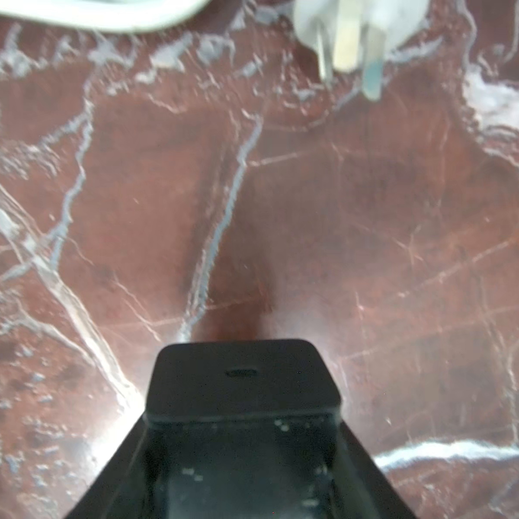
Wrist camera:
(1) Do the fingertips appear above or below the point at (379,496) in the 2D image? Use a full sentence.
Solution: The fingertips appear above the point at (379,496) in the 2D image.
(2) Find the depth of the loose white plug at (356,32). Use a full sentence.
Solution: Relative to the camera, the loose white plug at (356,32) sits at a depth of 7.6 cm.
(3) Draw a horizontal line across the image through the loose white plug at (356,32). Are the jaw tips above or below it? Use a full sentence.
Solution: The jaw tips appear below the loose white plug at (356,32) in the image.
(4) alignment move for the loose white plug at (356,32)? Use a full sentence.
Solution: To center the loose white plug at (356,32) on the tool axis, the gripper moves 3.0 cm to the right and 10.3 cm up.
